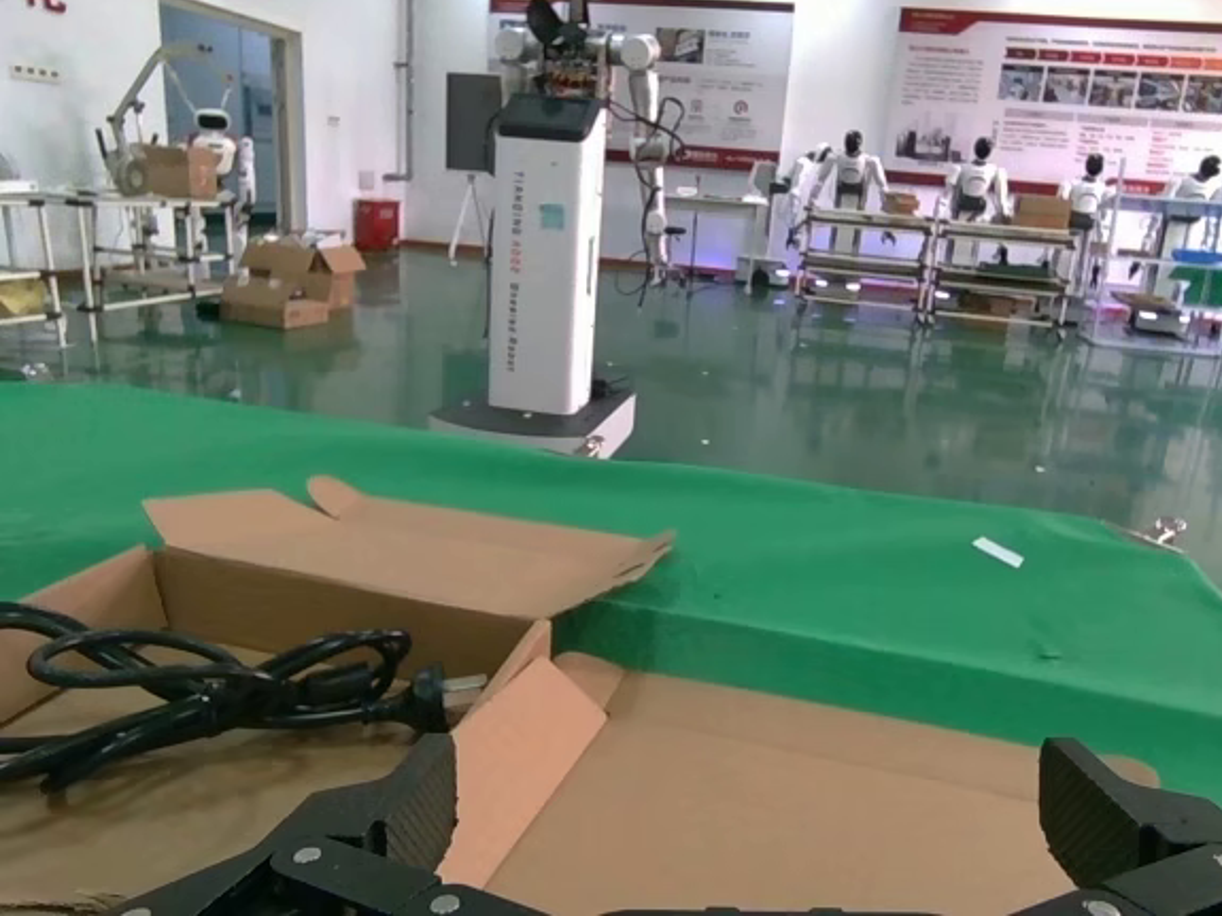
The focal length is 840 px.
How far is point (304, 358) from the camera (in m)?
4.125
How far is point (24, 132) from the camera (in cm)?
446.6
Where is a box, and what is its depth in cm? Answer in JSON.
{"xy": [1036, 213], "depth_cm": 566.1}
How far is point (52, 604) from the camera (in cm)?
42.2
